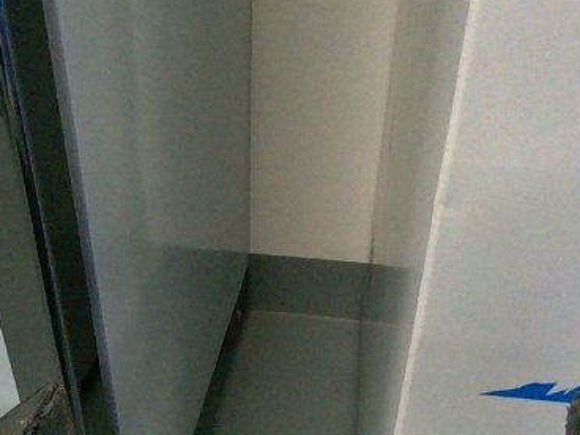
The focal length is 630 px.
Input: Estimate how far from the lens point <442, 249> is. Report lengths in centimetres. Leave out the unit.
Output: 25.3
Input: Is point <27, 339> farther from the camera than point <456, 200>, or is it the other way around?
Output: point <27, 339>
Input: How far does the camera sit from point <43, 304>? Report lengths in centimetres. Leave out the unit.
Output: 30.7
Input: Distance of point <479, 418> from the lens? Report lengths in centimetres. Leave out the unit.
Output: 29.4
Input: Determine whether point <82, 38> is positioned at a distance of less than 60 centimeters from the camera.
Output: yes
